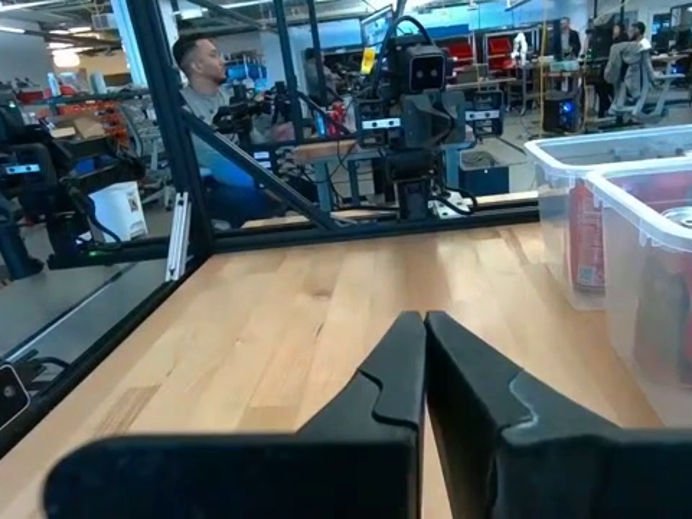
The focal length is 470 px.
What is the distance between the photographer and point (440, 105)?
0.529 metres

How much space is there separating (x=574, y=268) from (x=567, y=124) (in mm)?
4806

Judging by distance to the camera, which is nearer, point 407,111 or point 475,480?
point 475,480

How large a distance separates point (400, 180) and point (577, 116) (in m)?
4.598

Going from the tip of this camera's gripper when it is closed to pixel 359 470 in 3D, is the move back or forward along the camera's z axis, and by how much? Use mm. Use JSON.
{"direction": "back", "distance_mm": 73}

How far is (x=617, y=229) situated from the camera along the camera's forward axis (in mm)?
355

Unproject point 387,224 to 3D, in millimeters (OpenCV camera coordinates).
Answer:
(65, -55, 730)

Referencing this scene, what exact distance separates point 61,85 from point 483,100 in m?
4.799

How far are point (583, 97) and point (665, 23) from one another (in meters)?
1.019

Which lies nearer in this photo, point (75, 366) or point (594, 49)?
point (75, 366)

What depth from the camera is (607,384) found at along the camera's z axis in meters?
0.329

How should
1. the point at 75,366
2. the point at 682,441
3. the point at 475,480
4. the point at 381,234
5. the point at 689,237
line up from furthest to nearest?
the point at 381,234 > the point at 75,366 > the point at 689,237 > the point at 475,480 > the point at 682,441

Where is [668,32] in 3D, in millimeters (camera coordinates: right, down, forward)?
(3140, -2216, 4288)

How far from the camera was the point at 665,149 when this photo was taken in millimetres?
572

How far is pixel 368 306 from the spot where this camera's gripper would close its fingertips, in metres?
0.389

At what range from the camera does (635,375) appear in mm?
331

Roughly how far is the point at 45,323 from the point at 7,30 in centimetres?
454.8

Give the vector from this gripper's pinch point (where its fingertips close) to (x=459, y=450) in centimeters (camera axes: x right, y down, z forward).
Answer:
(0.0, 1.3, -3.1)

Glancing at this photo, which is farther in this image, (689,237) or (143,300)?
(143,300)

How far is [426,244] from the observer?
64.3 centimetres

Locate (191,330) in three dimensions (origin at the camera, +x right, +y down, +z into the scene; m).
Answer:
(-0.161, 0.075, 0.501)

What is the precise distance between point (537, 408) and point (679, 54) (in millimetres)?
5616

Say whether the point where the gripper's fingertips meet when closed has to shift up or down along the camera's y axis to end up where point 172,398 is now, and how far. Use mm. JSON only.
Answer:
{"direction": "down", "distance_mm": 96}

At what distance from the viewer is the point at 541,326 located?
1.354ft

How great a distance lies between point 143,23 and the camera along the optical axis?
0.700 m

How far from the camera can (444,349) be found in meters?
0.085

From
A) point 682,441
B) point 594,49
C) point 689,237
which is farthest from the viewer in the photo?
point 594,49
